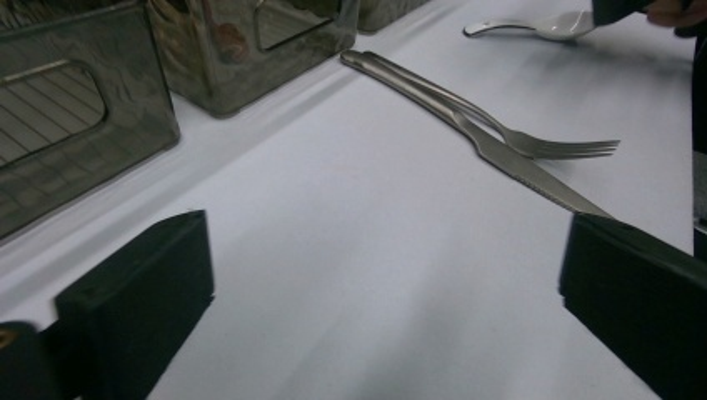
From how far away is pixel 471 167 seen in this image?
0.721ft

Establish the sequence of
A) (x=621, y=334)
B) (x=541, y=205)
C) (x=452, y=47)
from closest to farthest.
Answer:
(x=621, y=334) → (x=541, y=205) → (x=452, y=47)

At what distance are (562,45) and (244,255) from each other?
0.36 metres

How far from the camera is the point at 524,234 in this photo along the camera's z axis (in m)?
0.19

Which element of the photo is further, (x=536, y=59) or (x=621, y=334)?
(x=536, y=59)

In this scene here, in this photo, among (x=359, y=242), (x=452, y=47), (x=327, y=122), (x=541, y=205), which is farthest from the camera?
(x=452, y=47)

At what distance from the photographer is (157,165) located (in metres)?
0.19

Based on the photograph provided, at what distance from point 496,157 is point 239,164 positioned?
0.15 meters

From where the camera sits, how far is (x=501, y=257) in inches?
7.01

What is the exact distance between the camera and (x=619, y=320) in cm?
7.3

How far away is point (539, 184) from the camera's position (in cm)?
21.2

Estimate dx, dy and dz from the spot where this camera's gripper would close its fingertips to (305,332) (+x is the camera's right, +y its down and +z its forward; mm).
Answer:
(-29, 45, 30)

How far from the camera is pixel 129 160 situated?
0.602 feet

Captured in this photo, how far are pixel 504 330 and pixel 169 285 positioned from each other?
13.7 cm

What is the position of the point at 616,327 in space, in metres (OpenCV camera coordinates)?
(0.054, 0.026, 0.074)

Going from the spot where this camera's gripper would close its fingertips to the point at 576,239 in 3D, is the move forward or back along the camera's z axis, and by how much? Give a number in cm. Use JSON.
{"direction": "back", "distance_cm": 3.1}

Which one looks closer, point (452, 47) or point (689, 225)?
point (689, 225)

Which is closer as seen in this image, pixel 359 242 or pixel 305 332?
pixel 305 332

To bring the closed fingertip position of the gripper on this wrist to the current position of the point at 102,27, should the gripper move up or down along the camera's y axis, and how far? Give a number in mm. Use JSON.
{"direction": "up", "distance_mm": 76}

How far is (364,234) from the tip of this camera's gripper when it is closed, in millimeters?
66

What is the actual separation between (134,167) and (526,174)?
22.1cm

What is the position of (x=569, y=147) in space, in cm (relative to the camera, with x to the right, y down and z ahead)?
(13.2, -3.2, 22.1)

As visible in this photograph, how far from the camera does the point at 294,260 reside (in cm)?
16.4

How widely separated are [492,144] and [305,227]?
0.441ft

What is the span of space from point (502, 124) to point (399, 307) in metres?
0.17

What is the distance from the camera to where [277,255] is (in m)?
0.17

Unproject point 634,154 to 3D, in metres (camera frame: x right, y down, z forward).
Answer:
(0.193, -0.032, 0.246)
